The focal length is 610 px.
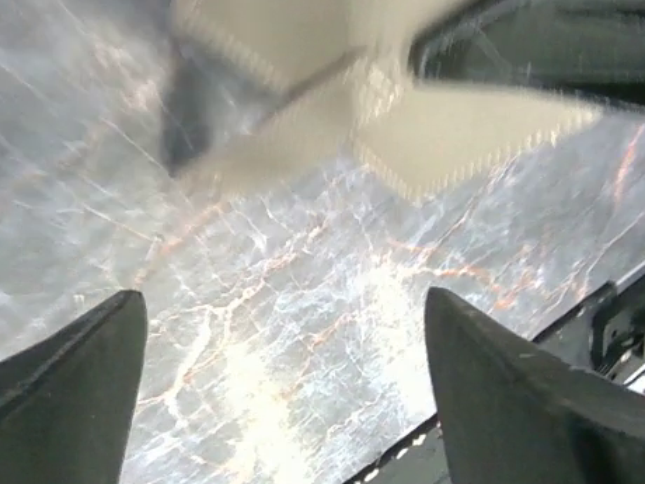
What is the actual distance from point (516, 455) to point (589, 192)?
288mm

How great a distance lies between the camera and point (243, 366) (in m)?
0.25

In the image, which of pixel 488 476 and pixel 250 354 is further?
pixel 250 354

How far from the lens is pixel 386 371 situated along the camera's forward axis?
30.0 cm

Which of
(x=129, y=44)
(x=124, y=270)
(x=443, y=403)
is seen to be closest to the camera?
(x=443, y=403)

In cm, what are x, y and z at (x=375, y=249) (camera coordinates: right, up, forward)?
(2.2, -0.3, 26.7)

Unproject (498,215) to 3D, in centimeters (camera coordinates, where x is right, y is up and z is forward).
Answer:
(8.7, 1.3, 30.7)

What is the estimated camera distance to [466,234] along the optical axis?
298mm

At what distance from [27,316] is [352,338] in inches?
5.56

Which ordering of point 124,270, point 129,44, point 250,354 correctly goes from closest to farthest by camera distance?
point 129,44 < point 124,270 < point 250,354

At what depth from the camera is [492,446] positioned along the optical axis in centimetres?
10.2

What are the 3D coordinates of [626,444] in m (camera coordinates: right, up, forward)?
(0.031, -0.020, 0.063)

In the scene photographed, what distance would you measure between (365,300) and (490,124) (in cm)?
12.3

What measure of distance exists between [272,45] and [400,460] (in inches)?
10.06

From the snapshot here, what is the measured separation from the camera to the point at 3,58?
161 mm

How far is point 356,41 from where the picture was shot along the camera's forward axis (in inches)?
5.77

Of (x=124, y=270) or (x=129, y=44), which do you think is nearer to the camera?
(x=129, y=44)

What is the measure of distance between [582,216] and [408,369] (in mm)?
137

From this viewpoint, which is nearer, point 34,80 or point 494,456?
point 494,456

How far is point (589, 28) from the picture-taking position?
0.14 m

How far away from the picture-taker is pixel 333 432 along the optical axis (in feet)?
0.96

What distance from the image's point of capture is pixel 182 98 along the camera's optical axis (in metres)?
0.19

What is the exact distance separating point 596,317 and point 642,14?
29.8 cm
